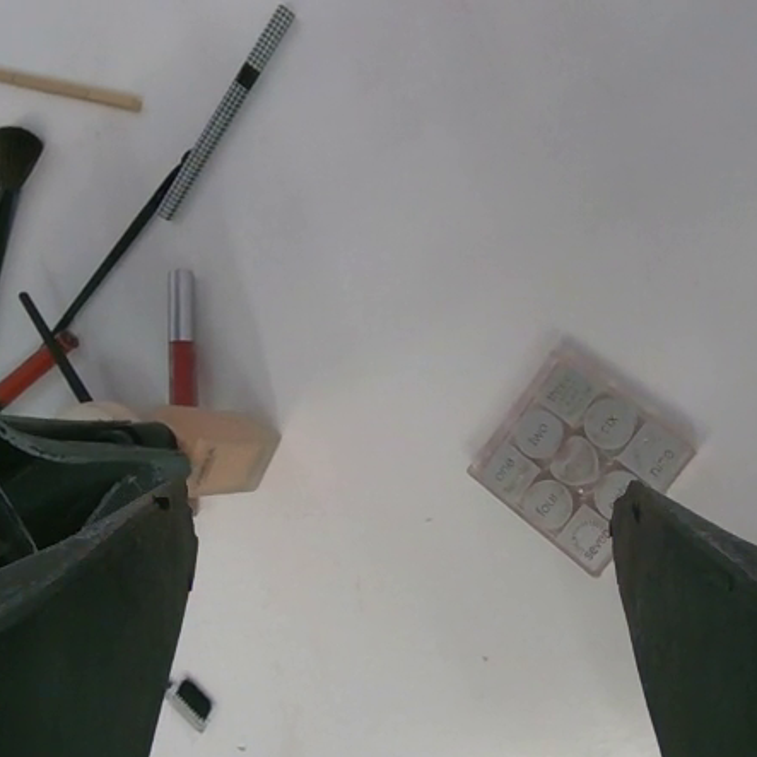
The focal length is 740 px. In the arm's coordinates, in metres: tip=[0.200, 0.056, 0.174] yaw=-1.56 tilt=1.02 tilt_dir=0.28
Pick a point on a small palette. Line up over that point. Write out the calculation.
Small palette: at (583, 443)
Spot straight below the gripper: (567, 477)
Gap right in the picture ≈ 0.006 m
Gap up in the picture ≈ 0.013 m
Picture right, in the arm's axes = (cos(yaw), sin(yaw)) = (cos(-1.56), sin(-1.56)) = (0.011, -1.000)
Picture up, in the arm's axes = (-sin(yaw), cos(yaw)) = (1.000, 0.011)
Move = gap right * picture right + gap up * picture up = 0.006 * (0.011, -1.000) + 0.013 * (1.000, 0.011) = (0.013, -0.006) m
New position = tip + move = (0.200, 0.056) + (0.013, -0.006) = (0.213, 0.050) m
Distance to move = sqrt(0.013^2 + (-0.006)^2) = 0.014 m
Lined up to begin with (within 0.02 m)? 0.014 < 0.02, so yes
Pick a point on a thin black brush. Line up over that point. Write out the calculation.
Thin black brush: at (14, 146)
Spot straight below the gripper: (567, 477)
Gap right in the picture ≈ -0.343 m
Gap up in the picture ≈ 0.204 m
Picture right, in the arm's axes = (cos(yaw), sin(yaw)) = (cos(-1.56), sin(-1.56)) = (0.011, -1.000)
Picture up, in the arm's axes = (-sin(yaw), cos(yaw)) = (1.000, 0.011)
Move = gap right * picture right + gap up * picture up = -0.343 * (0.011, -1.000) + 0.204 * (1.000, 0.011) = (0.200, 0.345) m
New position = tip + move = (0.200, 0.056) + (0.200, 0.345) = (0.400, 0.401) m
Distance to move = sqrt(0.200^2 + 0.345^2) = 0.399 m
Lined up to begin with (within 0.02 m)? 0.399 >= 0.02, so no
